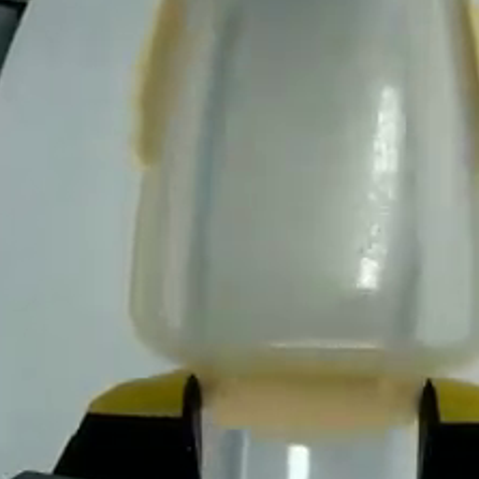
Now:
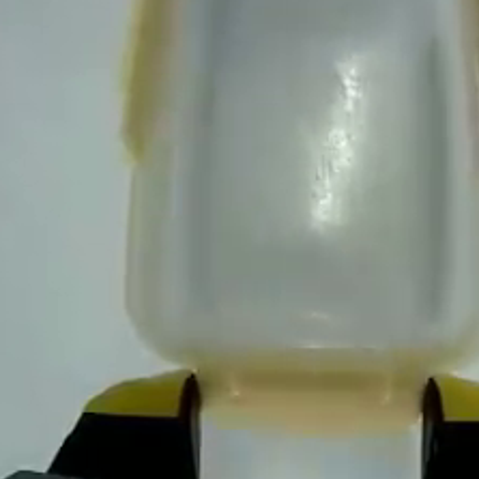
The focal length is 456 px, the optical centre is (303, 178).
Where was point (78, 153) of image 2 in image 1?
out of view
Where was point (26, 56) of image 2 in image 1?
[29, 408]
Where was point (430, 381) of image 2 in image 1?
on the gripper
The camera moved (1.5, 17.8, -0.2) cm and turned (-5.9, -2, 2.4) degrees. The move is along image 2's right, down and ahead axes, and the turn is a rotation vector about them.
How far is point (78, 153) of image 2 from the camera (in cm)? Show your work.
Match in image 1: out of view, so can't triangulate
Estimated depth ~ 19.9 cm
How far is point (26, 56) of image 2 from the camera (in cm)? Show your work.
Match in image 1: (29, 408)
Lens distortion: too large to triangulate
Estimated depth ~ 21.1 cm
